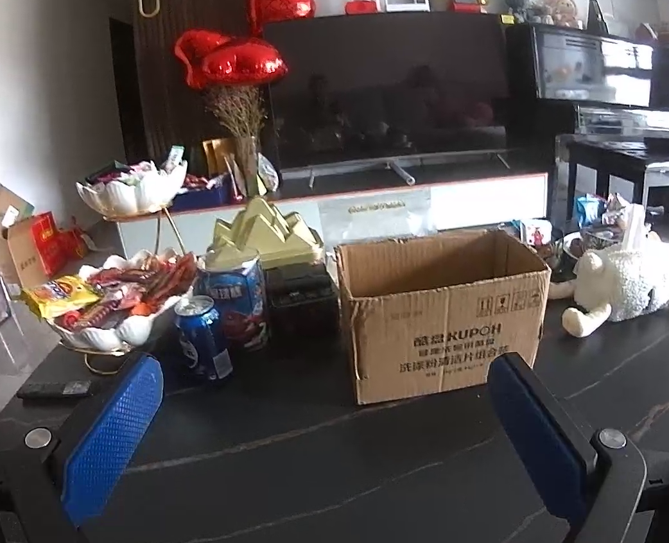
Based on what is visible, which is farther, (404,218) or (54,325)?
(404,218)

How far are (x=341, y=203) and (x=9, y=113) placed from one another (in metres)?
2.528

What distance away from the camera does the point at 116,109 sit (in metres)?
3.240

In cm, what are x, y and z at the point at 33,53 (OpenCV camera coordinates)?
(-215.4, -151.3, 187.6)

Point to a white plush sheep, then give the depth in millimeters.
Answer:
(628,285), 481 millimeters

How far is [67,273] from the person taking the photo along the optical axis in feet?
6.945

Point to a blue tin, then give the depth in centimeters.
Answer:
(237, 298), 53.9 centimeters

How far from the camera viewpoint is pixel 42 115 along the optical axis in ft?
6.889

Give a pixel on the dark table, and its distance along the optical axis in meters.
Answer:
[330,481], 0.358 meters

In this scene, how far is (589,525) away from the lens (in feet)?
0.156

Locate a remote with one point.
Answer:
[55,389]

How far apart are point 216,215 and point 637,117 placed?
6.467 ft

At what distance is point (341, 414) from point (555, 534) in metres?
0.279

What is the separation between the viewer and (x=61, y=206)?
242.0 centimetres

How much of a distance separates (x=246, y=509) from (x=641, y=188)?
1970 millimetres

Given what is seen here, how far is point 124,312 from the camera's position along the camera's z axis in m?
0.497

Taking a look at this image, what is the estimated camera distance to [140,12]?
56.51 inches

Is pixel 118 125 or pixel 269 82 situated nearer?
pixel 269 82

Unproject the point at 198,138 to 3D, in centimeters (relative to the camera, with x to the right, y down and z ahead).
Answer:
(-66.4, -64.1, 176.0)

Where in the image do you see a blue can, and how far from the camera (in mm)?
(203, 337), 476 mm

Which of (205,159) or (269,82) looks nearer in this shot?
(269,82)

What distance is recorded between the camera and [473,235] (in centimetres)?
52.3

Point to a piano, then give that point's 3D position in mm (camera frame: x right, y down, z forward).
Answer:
[625,109], at (1335, -703, 1318)
